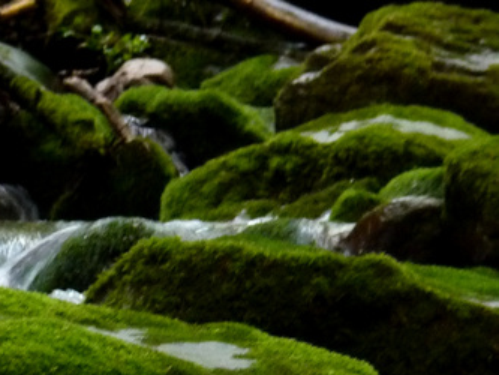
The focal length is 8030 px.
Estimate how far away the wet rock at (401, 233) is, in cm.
1430.0
